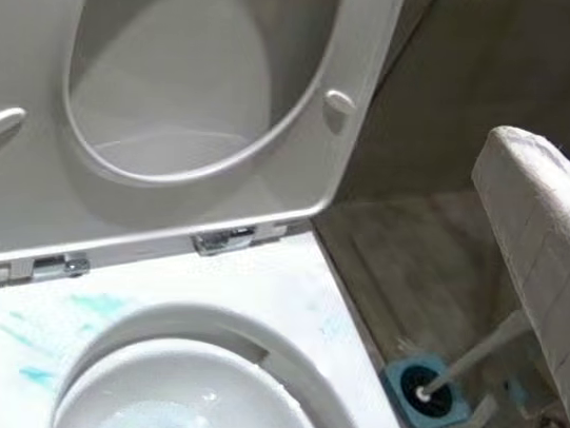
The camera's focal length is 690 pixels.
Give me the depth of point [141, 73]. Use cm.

Looks like 54.0 centimetres.

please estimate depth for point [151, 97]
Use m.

Roughly 0.563 metres from the viewpoint.

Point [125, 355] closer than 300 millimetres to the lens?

No

